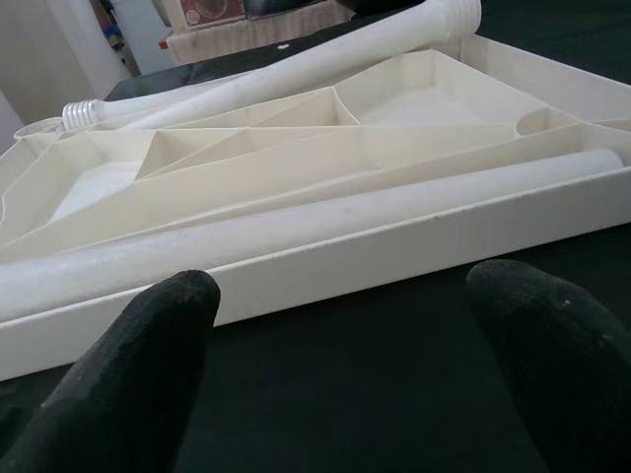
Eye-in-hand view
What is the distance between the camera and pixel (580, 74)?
about 0.282m
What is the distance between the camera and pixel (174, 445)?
about 0.073m
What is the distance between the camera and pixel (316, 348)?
about 0.175m
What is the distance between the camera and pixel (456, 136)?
about 0.240m
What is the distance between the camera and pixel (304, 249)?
about 0.172m
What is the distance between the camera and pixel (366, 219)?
about 0.186m
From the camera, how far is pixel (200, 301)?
about 0.085m
